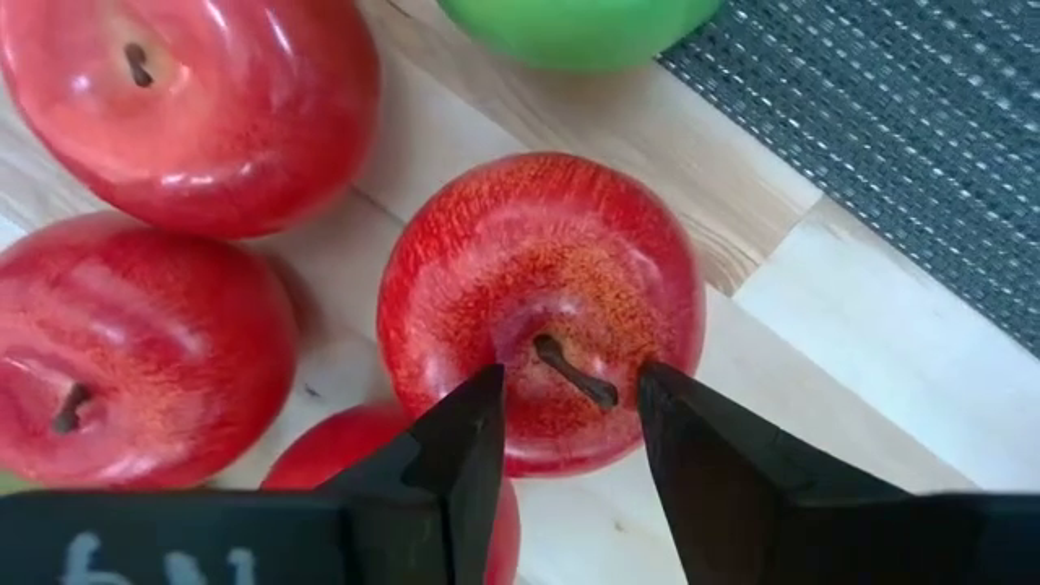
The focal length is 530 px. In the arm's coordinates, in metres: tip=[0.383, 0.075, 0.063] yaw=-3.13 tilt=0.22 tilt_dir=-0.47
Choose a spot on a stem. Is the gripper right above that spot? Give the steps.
Stem: at (597, 389)
Going straight down, the gripper lands at: (578, 385)
Gap right in the image ≈ 0.004 m
Gap up in the image ≈ 0.000 m
Image right, in the arm's axes = (cos(yaw), sin(yaw)) = (cos(-3.13), sin(-3.13)) = (-1.000, -0.012)
Image up, in the arm's axes = (-sin(yaw), cos(yaw)) = (0.012, -1.000)
Move = gap right · image right + gap up · image up = 0.004 · (-1.000, -0.012) + 0.000 · (0.012, -1.000) = (-0.004, 0.000) m
New position = tip + move = (0.383, 0.075) + (-0.004, 0.000) = (0.379, 0.075) m
Distance to move = √((-0.004)² + 0.000²) = 0.004 m
Lined up (within 0.02 m)? 0.004 < 0.02, so yes
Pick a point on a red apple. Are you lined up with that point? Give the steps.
Red apple: at (197, 99)
Going straight down, the gripper lands at: (578, 385)
Gap right in the image ≈ -0.081 m
Gap up in the image ≈ 0.057 m
Image right, in the arm's axes = (cos(yaw), sin(yaw)) = (cos(-3.13), sin(-3.13)) = (-1.000, -0.012)
Image up, in the arm's axes = (-sin(yaw), cos(yaw)) = (0.012, -1.000)
Move = gap right · image right + gap up · image up = -0.081 · (-1.000, -0.012) + 0.057 · (0.012, -1.000) = (0.082, -0.056) m
New position = tip + move = (0.383, 0.075) + (0.082, -0.056) = (0.465, 0.019) m
Distance to move = √(0.082² + (-0.056)²) = 0.099 m
Lined up (within 0.02 m)? 0.099 ≥ 0.02, so no
